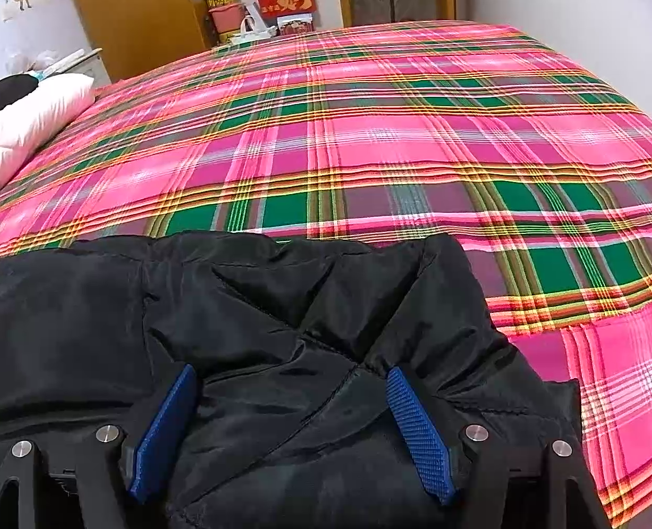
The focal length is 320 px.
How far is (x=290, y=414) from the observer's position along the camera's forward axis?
10.7cm

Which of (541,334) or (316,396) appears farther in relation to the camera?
(541,334)

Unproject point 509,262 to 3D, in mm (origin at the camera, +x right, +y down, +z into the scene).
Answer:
(124, -3, 190)

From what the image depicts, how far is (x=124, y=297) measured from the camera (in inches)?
5.67

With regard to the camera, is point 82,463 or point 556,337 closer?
point 82,463

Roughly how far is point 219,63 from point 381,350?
0.807 meters

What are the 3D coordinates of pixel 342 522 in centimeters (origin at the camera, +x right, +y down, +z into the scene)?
(0.7, 7.3, 7.0)

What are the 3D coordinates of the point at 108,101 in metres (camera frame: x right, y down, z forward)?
(-0.613, -0.497, 0.687)

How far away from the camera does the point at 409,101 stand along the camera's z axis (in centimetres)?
36.0

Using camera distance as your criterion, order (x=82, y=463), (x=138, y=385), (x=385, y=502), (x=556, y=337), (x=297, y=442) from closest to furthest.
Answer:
(x=82, y=463)
(x=385, y=502)
(x=297, y=442)
(x=138, y=385)
(x=556, y=337)

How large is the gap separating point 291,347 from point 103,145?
1.765 feet

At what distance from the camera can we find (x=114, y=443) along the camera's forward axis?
5.7cm

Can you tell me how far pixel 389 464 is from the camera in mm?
87

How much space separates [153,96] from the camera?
580mm

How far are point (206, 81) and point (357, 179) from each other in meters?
0.501

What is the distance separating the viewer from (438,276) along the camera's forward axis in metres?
0.141

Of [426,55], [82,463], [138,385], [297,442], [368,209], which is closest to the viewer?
[82,463]

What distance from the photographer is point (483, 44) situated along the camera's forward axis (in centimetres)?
51.2

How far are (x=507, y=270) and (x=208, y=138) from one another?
1.138 ft

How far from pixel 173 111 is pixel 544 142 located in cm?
54.8

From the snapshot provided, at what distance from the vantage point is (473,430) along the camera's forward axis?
0.071m

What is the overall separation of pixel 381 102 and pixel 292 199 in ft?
0.705

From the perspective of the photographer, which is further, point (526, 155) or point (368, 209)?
point (526, 155)
